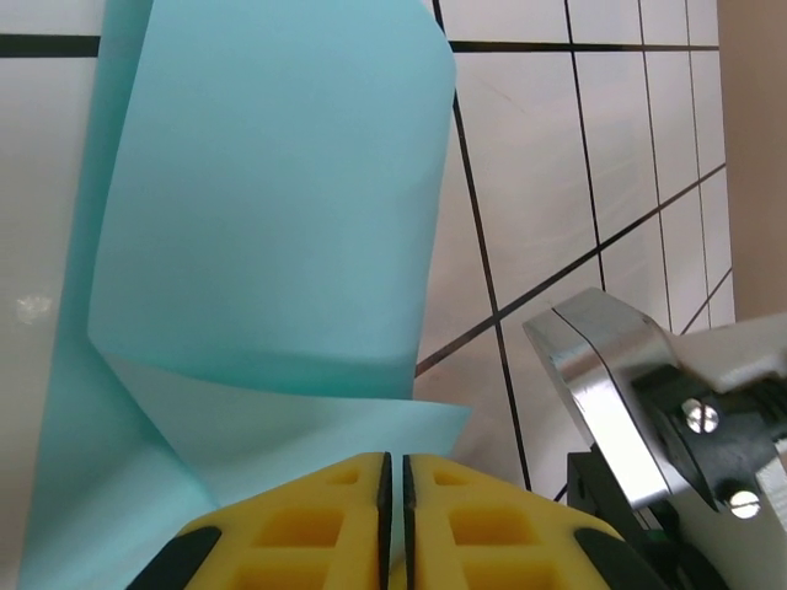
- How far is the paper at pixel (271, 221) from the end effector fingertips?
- Roughly 68 mm.
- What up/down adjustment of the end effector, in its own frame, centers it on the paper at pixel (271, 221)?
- Up: 35 mm.
